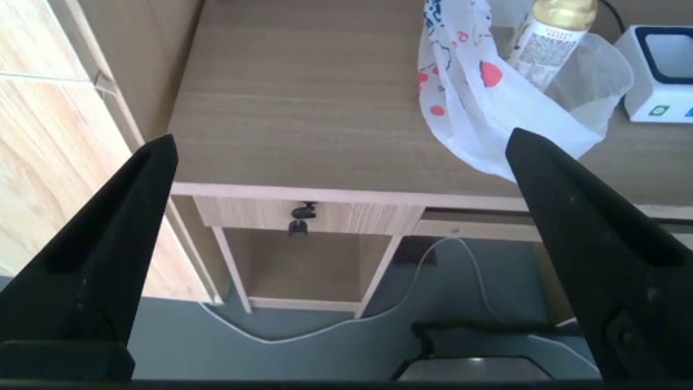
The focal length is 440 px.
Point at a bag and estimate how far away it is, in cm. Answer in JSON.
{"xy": [479, 100], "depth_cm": 45.4}
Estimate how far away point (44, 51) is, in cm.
37.6
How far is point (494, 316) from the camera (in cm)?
106.3
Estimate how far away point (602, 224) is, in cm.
9.0
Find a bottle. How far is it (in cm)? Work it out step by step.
Pixel: (552, 29)
Opposite edges: (535, 0), (583, 33)
Apparent size = sqrt((583 - 535)**2 + (33 - 0)**2) = 58 px
True size ~ 5.9 cm
Depth = focal length * true size / apparent size = 440 * 5.9 / 58 = 44.8 cm
